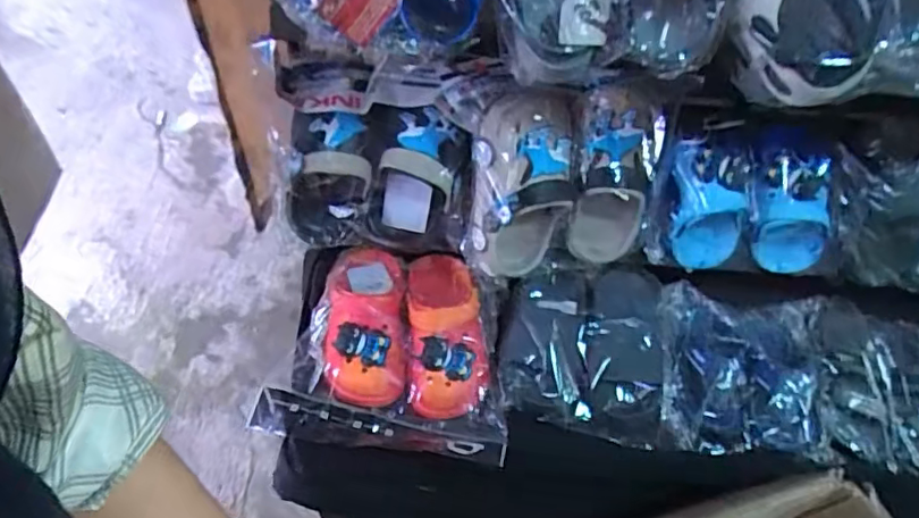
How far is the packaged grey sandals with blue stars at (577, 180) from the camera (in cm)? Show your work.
Edges: (472, 147), (661, 147)
Real size ≈ 18.1 cm
Apparent size = 661 − 472 = 189 px
Focal length ≈ 630 px
Distance from the camera = focal length × real size / apparent size = 630 × 18.1 / 189 = 60.3 cm
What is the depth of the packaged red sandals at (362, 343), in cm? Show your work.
Edges: (248, 423), (505, 423)
Real size ≈ 26.0 cm
Apparent size = 505 − 248 = 257 px
Distance from the camera = focal length × real size / apparent size = 630 × 26.0 / 257 = 63.7 cm
